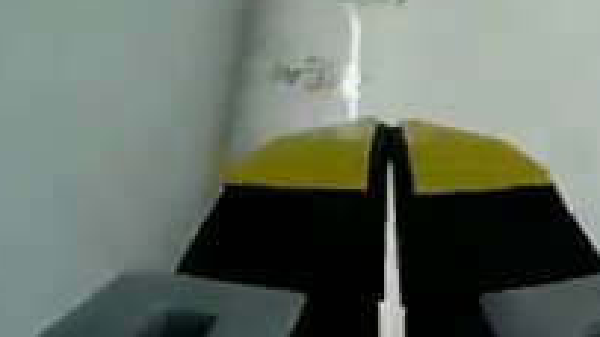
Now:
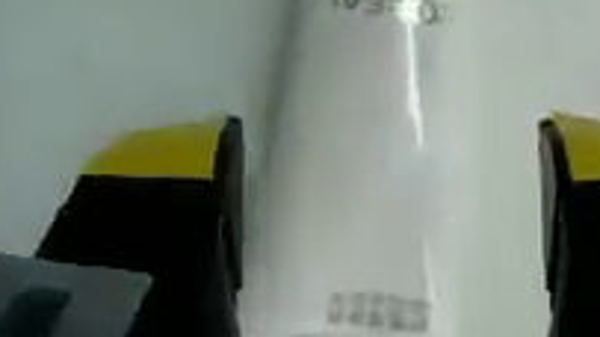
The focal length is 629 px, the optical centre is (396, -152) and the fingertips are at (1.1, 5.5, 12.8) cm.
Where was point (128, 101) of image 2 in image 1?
[84, 158]
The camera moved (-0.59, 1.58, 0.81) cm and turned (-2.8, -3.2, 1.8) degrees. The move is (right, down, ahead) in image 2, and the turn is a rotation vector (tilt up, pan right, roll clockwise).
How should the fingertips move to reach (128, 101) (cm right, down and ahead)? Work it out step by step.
In image 1: (84, 158)
Lens distortion: too large to triangulate
Depth ≈ 15.5 cm
Right of the camera ≈ -7.5 cm
Down from the camera ≈ 7.1 cm
From the fingertips = (right, down, depth) - fingertips = (-7.5, 7.1, 15.5) - (1.1, 5.5, 12.8) = (-8.6, 1.6, 2.7) cm
Is that point where the fingertips would close? no
